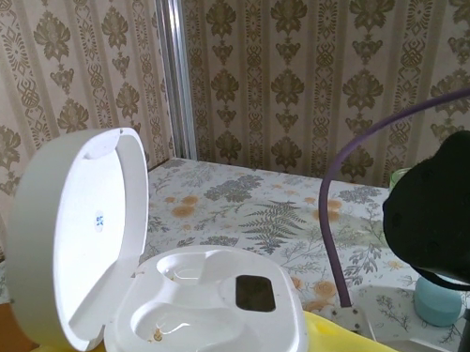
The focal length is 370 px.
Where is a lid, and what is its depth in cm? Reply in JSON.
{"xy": [48, 283], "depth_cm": 6.3}
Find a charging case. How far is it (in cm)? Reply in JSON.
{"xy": [201, 327], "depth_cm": 7.4}
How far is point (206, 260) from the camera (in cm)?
9.7
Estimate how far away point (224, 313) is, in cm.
7.7
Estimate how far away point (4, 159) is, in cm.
54.8
